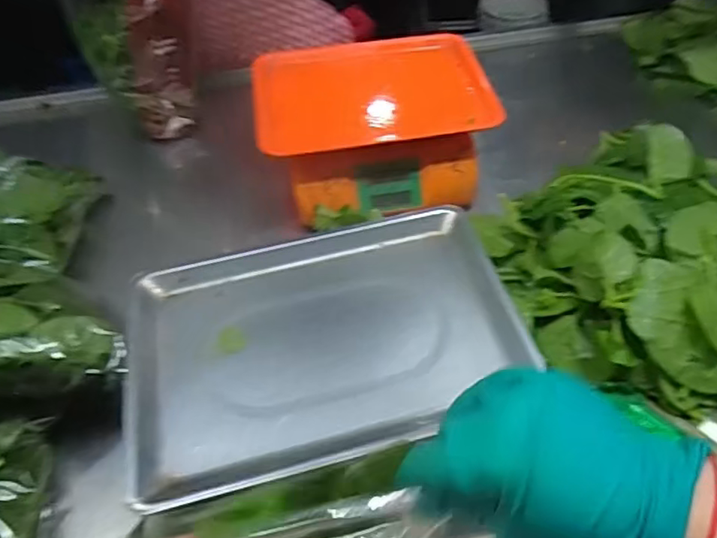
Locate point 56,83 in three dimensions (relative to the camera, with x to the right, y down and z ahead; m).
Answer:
(-0.745, -0.459, 1.530)

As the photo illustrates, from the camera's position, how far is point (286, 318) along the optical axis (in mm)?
559

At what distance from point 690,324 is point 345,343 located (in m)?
0.328

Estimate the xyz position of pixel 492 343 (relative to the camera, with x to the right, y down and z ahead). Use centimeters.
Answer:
(11.8, 6.5, 51.4)

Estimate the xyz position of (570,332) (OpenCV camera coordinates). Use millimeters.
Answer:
(226, 68, 620)

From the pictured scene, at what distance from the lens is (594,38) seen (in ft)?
3.277

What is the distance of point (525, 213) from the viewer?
700 millimetres

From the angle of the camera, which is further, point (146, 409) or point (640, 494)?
point (146, 409)

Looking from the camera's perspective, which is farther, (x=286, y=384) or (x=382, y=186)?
(x=382, y=186)

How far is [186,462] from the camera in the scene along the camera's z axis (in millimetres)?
474

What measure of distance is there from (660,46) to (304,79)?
0.587 meters

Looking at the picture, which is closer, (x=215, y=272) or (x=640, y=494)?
(x=640, y=494)

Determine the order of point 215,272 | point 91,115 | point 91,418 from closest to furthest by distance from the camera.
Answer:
point 215,272 → point 91,418 → point 91,115

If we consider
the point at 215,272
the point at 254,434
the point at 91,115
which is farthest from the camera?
the point at 91,115

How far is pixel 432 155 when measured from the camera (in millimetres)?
726

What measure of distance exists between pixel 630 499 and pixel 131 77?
79.0 centimetres

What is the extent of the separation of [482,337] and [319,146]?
0.317 metres

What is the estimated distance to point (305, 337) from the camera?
547 millimetres

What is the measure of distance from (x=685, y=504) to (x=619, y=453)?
0.030 metres

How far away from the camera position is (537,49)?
0.983m

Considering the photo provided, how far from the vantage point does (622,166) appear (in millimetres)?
794

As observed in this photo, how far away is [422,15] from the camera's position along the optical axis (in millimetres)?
2152

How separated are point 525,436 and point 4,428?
0.488 m
